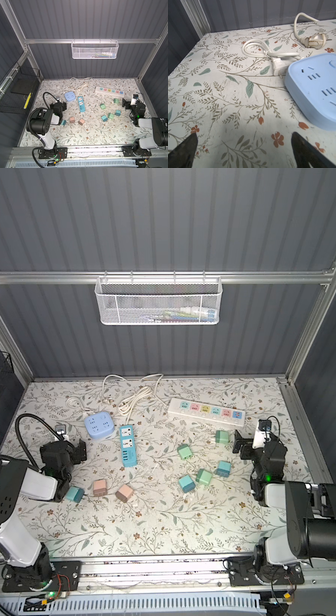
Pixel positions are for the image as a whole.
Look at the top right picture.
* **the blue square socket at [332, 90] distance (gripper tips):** 119 mm
